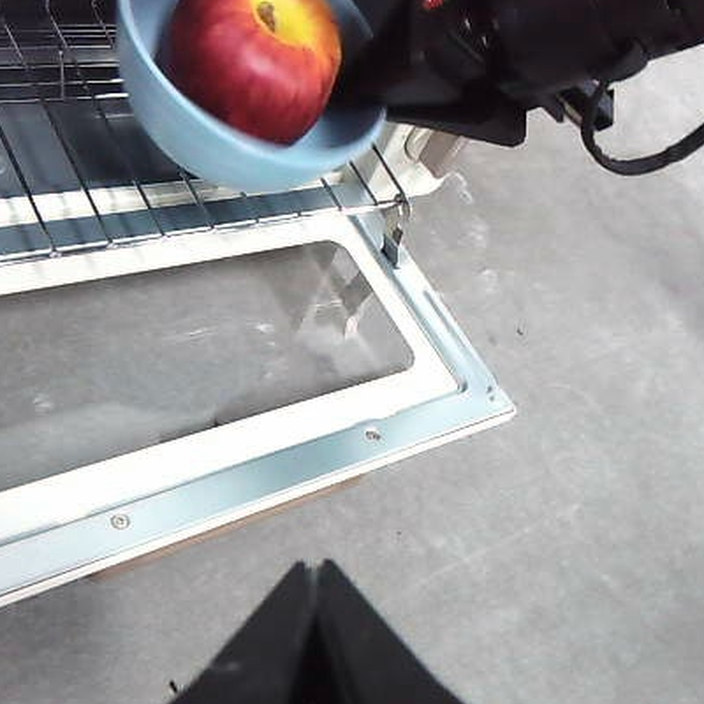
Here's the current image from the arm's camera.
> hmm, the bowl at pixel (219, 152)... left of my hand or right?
The bowl? left.
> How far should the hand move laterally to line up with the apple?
Probably 0.9 in left.
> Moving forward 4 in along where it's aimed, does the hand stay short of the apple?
yes
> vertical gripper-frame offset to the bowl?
About 1.9 in up.
